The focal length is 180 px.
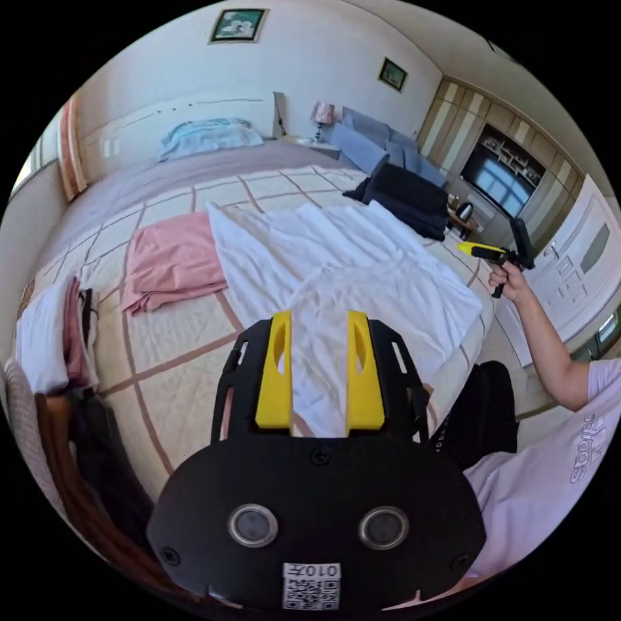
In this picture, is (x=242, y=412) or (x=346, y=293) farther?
(x=346, y=293)

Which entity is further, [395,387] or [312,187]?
[312,187]

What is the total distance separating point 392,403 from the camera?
6.4 centimetres

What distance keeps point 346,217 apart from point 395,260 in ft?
0.616

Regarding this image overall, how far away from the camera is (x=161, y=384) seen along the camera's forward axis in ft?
0.581

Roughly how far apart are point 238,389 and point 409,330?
0.301 metres

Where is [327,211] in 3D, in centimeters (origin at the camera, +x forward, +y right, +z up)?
(47.4, 4.8, 27.6)

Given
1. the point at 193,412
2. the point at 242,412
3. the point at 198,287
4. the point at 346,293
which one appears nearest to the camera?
the point at 242,412

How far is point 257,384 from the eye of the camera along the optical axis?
7.3cm

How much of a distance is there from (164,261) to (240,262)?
0.137 metres

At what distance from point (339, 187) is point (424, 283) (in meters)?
0.511

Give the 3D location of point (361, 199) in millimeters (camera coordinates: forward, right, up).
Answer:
(569, 180, 393)

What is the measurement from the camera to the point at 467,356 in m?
0.306

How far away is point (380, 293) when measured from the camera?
32.8 centimetres

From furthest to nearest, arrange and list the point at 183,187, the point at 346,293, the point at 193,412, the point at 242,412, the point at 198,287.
the point at 183,187 > the point at 346,293 > the point at 198,287 > the point at 193,412 > the point at 242,412

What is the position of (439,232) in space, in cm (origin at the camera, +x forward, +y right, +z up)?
(50.4, 43.7, 26.8)

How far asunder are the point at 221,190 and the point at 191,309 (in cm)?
45.1

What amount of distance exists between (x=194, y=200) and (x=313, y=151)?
101.4cm

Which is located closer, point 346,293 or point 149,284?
point 149,284

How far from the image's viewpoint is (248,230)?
1.089 feet

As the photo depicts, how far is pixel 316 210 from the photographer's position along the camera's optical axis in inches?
18.15

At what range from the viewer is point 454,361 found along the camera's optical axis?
0.285 meters

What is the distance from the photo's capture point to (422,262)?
425 millimetres
